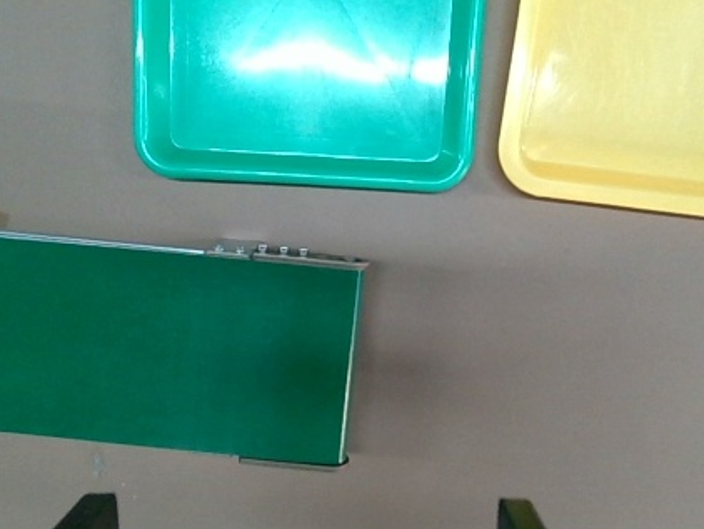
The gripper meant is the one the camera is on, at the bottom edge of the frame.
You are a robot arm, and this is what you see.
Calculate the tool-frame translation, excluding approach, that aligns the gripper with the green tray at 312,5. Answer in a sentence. To line the gripper up with the green tray at 312,5 in its own frame, it should move 1.8 cm left and 22.6 cm up.
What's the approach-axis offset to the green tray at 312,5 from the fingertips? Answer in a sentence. The approach depth from the fingertips to the green tray at 312,5 is about 34.6 cm.
